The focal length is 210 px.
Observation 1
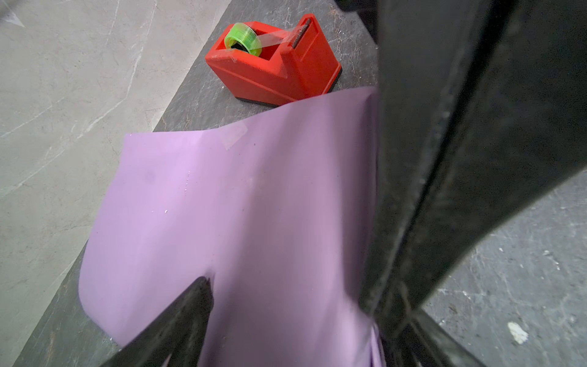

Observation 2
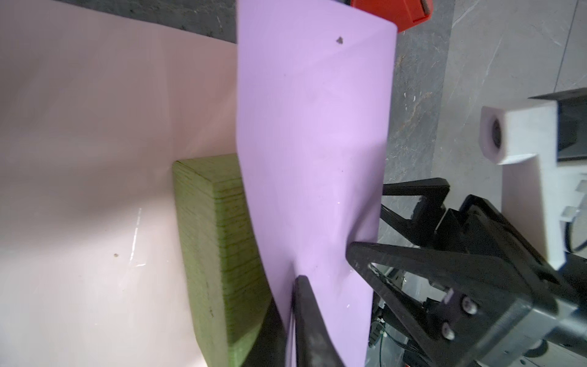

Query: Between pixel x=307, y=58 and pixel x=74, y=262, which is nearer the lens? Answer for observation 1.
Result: Pixel x=307, y=58 is nearer.
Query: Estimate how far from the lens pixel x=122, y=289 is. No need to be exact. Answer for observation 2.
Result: 120 millimetres or so.
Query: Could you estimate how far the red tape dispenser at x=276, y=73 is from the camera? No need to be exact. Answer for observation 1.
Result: Close to 205 millimetres.
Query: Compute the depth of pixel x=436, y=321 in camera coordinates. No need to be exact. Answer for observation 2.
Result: Maybe 122 millimetres.
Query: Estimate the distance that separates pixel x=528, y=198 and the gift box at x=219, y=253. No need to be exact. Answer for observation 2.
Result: It's about 179 millimetres.
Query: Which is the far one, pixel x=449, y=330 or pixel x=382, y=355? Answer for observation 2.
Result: Pixel x=382, y=355 is farther.
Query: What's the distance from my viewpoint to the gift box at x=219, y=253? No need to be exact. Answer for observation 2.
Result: Roughly 85 millimetres from the viewpoint.
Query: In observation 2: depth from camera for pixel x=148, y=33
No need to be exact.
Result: I'd estimate 109 millimetres.
